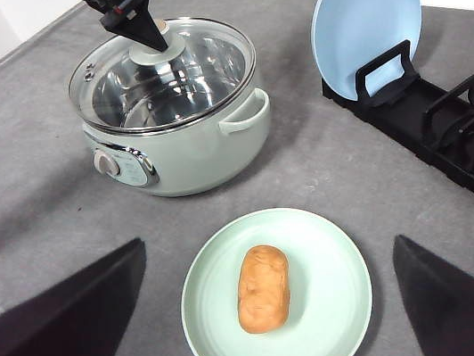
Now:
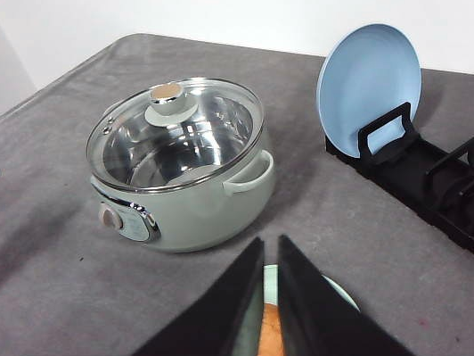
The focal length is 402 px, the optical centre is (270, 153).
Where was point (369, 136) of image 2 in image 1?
[367, 77]
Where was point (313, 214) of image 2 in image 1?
[310, 158]
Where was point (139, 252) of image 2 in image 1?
[137, 200]
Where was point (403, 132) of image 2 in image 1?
[402, 72]
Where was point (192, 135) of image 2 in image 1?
[183, 80]
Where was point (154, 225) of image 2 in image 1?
[152, 169]
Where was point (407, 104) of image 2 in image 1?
[406, 42]
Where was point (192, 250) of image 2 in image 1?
[189, 197]
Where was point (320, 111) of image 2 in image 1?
[316, 51]
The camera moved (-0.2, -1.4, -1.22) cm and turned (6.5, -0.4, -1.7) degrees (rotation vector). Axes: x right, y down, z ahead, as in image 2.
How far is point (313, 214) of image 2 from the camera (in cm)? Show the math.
Same point in image 1: (310, 158)
Lens distortion: small
Corrected for the turn = (310, 158) rotated by (-6.5, 0.4, 1.7) degrees = (312, 205)
Parallax in y = 205 − 214 = -9 px, too small to triangulate
Depth by eye ≈ 58.0 cm
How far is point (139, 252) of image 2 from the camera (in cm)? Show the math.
Same point in image 1: (137, 200)
Lens distortion: small
Corrected for the turn = (137, 200) rotated by (-6.5, 0.4, 1.7) degrees = (136, 243)
Parallax in y = 243 − 252 = -9 px, too small to triangulate
Depth by eye ≈ 56.7 cm
